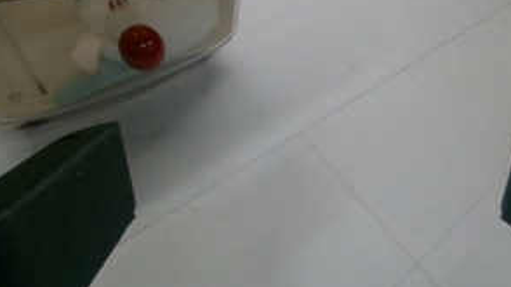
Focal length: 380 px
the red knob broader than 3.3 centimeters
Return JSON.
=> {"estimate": false}
